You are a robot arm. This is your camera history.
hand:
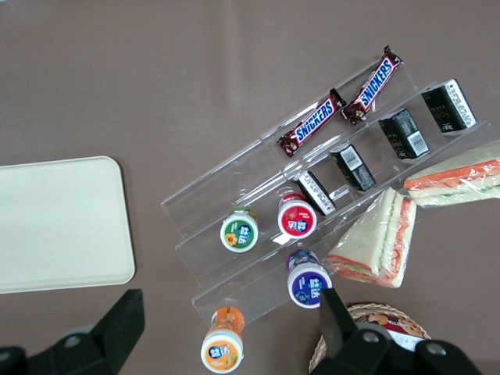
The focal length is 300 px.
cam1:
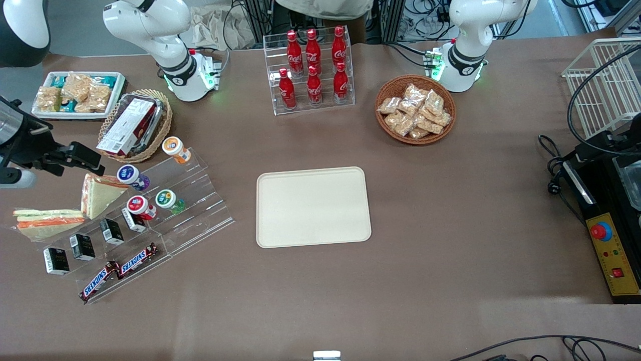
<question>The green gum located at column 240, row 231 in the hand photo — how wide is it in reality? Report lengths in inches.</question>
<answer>2.4 inches</answer>
